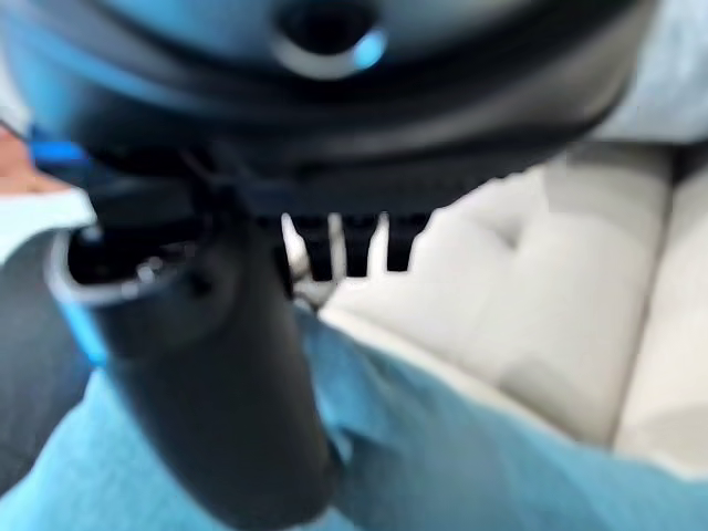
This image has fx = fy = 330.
How far is the point at (269,476) from me, looking through this camera?
(A) 36 mm
(B) 74 mm
(B) 74 mm
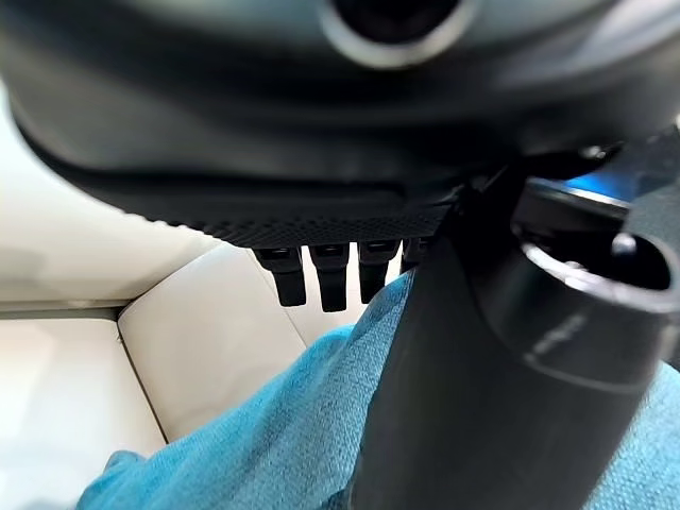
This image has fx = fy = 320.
How far is the point at (607,370) from me, looking through this camera?
(A) 49 mm
(B) 28 mm
(A) 49 mm
